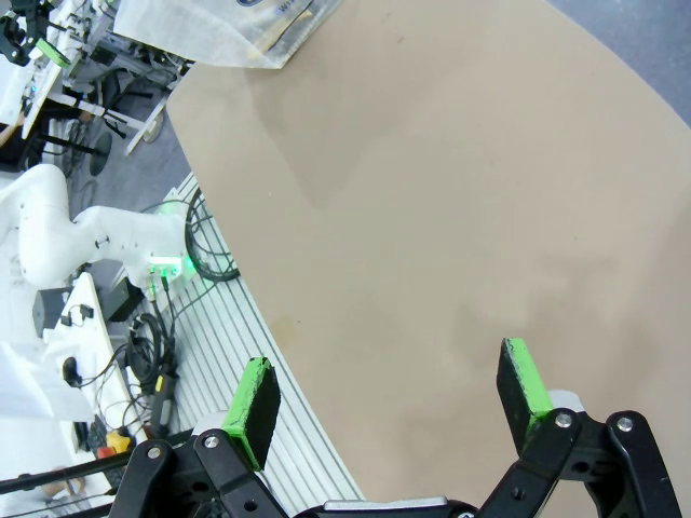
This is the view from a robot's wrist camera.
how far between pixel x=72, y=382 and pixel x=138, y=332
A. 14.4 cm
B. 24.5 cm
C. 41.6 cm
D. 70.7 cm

B.

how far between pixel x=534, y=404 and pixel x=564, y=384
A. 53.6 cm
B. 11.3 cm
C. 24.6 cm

C.

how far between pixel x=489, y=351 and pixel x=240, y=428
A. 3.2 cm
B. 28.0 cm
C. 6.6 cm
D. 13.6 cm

B.

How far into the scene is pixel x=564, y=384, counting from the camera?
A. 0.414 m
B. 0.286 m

B.

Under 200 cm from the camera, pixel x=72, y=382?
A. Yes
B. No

A.

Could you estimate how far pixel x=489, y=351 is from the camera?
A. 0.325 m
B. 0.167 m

A.

